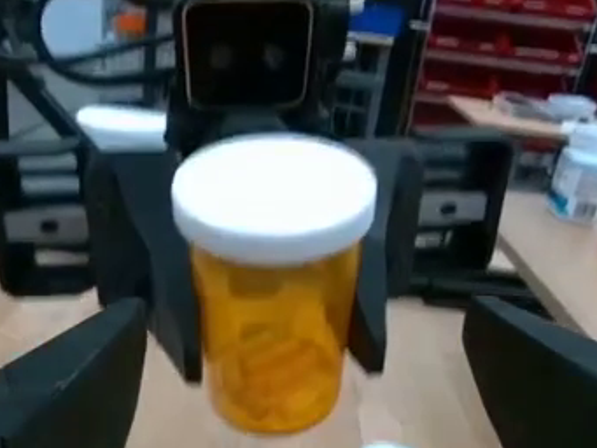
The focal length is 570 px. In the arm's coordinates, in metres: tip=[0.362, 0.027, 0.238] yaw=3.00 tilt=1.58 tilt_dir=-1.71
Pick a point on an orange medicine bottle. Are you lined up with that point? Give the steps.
Orange medicine bottle: at (272, 189)
Spot straight below the gripper: below the picture
Gap right in the picture ~ -0.006 m
Gap up in the picture ~ 0.024 m
Picture right, in the arm's axes = (cos(yaw), sin(yaw)) = (cos(3.00), sin(3.00)) = (-0.990, 0.141)
Picture up, in the arm's axes = (-sin(yaw), cos(yaw)) = (-0.141, -0.990)
Move = gap right * picture right + gap up * picture up = -0.006 * (-0.990, 0.141) + 0.024 * (-0.141, -0.990) = (0.003, -0.025) m
Goal = tip + move = (0.362, 0.027) + (0.003, -0.025) = (0.365, 0.002) m
Distance to move = sqrt(0.003**2 + (-0.025)**2) = 0.025 m
Lined up (within 0.02 m)? 0.025 >= 0.02, so no
